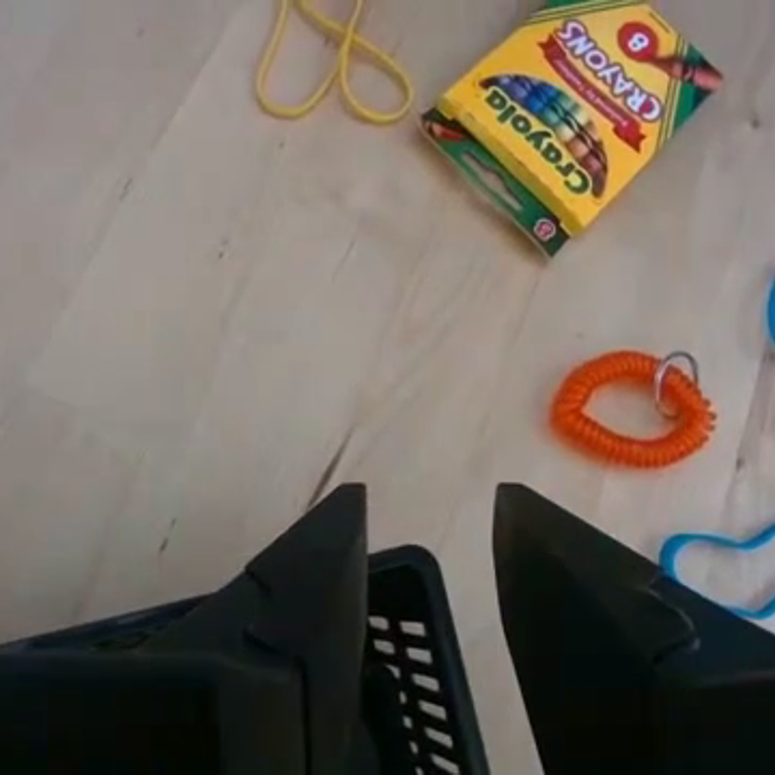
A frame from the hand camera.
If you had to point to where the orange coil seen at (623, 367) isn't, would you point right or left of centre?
left
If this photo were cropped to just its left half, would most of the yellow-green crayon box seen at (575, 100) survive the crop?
no
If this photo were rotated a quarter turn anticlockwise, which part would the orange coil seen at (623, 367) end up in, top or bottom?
top
